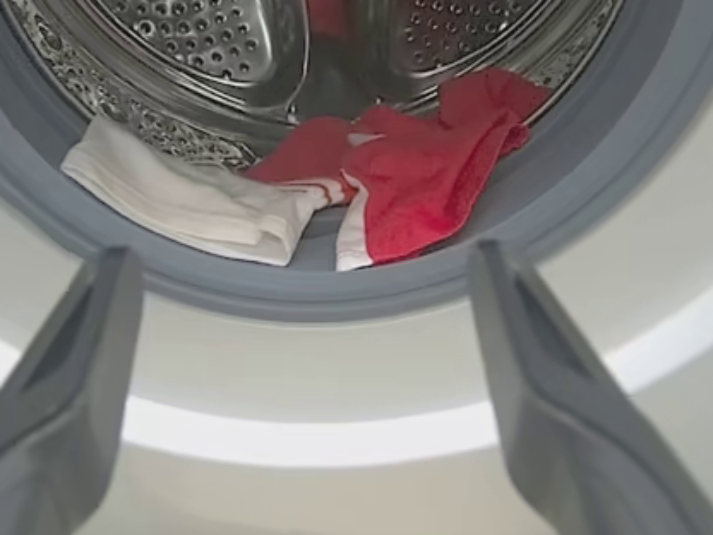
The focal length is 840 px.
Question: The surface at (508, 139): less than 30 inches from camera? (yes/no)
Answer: yes

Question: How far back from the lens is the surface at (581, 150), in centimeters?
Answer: The surface at (581, 150) sits about 34.4 centimeters away.

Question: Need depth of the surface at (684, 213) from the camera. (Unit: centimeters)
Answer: Its depth is about 36.4 centimeters.

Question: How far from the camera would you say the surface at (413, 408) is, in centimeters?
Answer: Maybe 41.8 centimeters.

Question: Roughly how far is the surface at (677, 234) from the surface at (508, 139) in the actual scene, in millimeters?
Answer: About 82 millimeters, straight-line.

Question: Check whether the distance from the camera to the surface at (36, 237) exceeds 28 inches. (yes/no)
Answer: no

